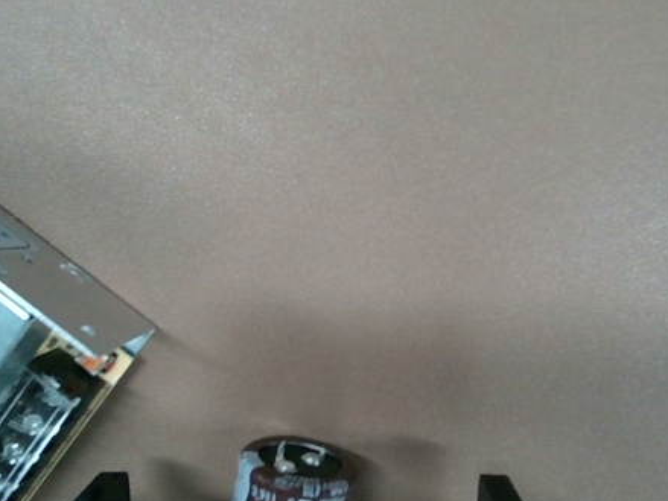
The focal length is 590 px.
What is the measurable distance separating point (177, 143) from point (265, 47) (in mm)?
34

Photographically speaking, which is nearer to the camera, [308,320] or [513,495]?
[513,495]

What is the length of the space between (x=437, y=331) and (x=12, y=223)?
11.7cm

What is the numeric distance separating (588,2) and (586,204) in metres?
0.051

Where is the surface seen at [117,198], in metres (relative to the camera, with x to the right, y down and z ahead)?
(-0.058, -0.014, 0.160)

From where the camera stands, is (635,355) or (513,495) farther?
(635,355)

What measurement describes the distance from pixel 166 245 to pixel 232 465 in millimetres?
63

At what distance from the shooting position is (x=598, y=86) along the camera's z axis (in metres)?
0.153

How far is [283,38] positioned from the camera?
15.6 centimetres

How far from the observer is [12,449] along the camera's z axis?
14.6 centimetres

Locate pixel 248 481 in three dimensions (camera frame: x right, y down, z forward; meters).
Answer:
(-0.020, 0.056, 0.139)

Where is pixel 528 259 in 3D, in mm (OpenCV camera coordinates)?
(52, 3, 156)

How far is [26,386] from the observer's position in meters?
0.142

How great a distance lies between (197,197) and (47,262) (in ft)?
0.134

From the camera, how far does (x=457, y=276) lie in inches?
6.18

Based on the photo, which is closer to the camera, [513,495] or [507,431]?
[513,495]

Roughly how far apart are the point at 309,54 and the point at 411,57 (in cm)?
2.6

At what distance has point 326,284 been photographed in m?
0.159

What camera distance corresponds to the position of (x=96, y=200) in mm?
160

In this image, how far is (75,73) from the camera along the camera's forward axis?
0.522ft

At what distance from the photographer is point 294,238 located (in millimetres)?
158
